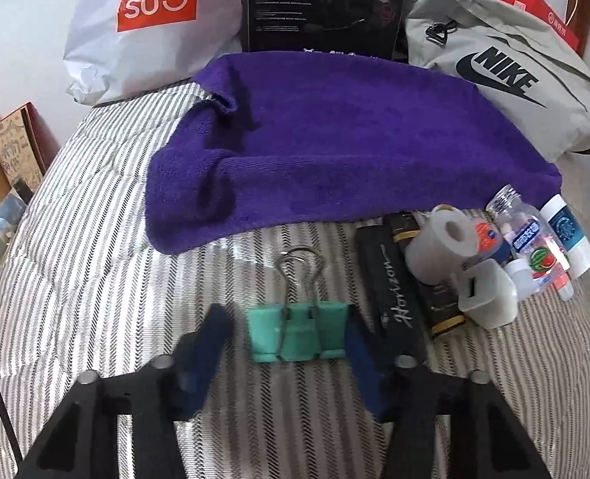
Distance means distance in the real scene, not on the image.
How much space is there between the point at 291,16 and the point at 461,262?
338mm

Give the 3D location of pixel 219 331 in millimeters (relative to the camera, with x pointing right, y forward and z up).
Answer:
(-32, 105, -39)

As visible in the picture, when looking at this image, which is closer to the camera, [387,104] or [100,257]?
[100,257]

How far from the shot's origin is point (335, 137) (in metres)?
0.20

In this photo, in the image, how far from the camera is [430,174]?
0.14 m

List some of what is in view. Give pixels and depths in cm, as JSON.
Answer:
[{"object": "black Horizon case", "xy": [396, 288], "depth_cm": 12.3}, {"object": "purple towel", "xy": [331, 145], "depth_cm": 19.1}, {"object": "white plug", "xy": [487, 295], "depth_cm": 10.6}, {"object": "green binder clip", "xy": [298, 331], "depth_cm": 11.1}, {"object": "striped bed", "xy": [113, 245], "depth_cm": 13.9}]

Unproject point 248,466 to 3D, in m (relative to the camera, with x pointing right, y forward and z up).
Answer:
(-0.018, 0.081, -0.096)

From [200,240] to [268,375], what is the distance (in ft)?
0.26

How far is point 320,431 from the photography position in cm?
9.3

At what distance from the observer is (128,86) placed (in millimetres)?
232

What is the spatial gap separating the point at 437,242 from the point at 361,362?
0.204 feet

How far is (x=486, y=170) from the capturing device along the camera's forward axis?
14.8 cm

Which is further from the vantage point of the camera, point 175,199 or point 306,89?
point 306,89

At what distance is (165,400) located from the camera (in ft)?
0.20

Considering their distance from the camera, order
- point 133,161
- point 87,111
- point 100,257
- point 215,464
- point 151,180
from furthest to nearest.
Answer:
point 87,111 > point 133,161 > point 100,257 > point 151,180 > point 215,464

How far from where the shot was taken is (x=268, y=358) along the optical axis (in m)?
0.11

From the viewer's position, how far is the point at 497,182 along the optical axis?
0.512 ft

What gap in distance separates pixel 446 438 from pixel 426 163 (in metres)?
0.15
